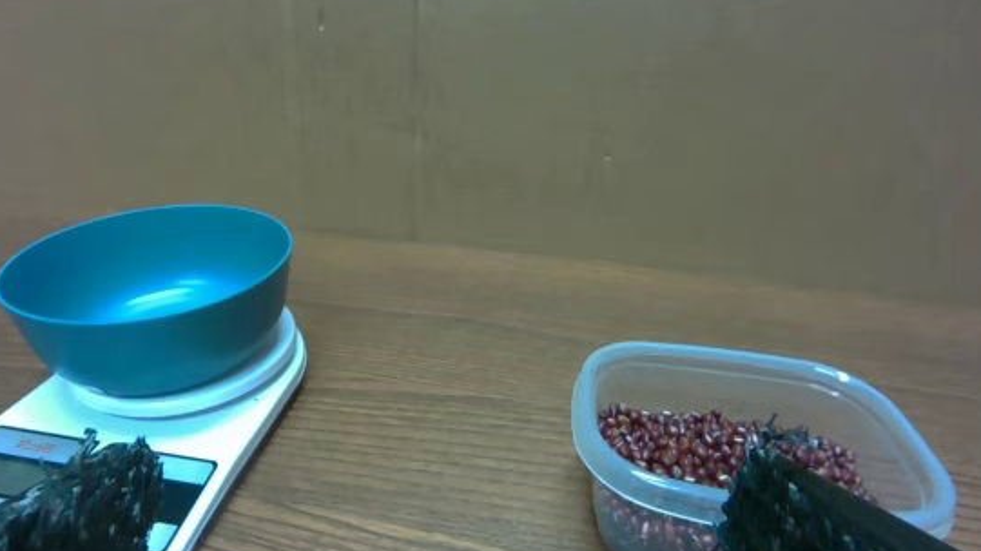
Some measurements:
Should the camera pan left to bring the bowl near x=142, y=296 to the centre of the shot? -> yes
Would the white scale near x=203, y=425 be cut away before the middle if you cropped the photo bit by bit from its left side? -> yes
